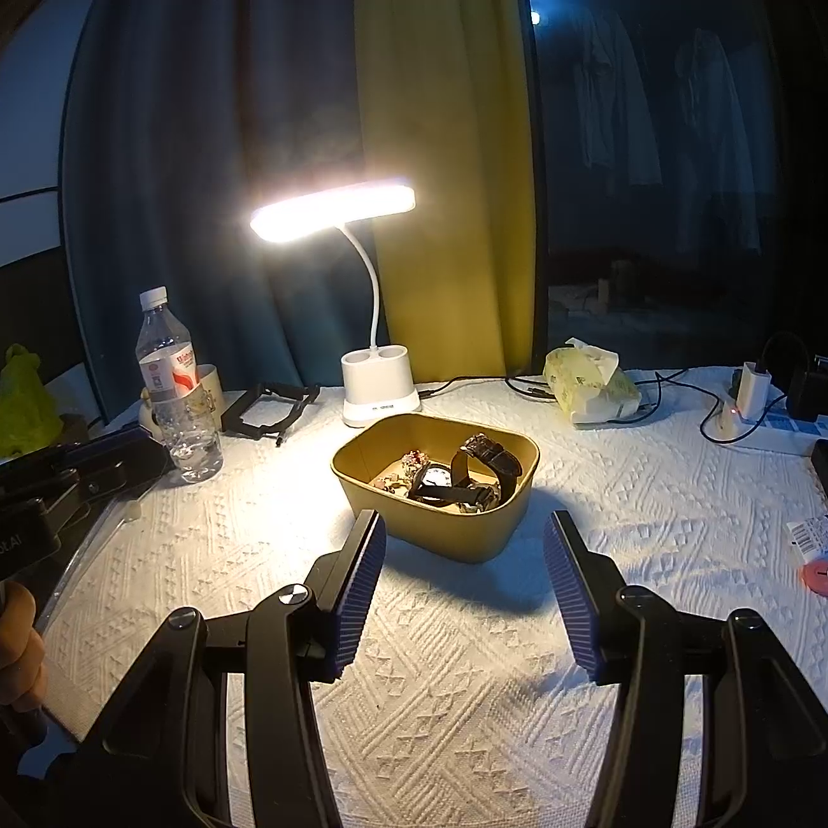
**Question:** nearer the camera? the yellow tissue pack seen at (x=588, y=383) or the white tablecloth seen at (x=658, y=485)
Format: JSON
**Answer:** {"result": "white tablecloth"}

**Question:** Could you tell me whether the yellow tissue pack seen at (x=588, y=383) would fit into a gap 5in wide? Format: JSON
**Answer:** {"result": true}

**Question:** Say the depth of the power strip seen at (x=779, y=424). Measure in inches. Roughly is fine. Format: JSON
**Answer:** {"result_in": 14}

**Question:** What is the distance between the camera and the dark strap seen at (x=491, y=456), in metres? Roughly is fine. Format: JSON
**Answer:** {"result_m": 0.29}

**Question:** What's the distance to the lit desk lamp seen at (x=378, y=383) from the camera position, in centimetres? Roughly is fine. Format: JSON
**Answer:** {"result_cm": 50}

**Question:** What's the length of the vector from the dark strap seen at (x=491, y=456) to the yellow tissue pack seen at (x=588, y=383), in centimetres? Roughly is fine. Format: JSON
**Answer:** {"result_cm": 20}

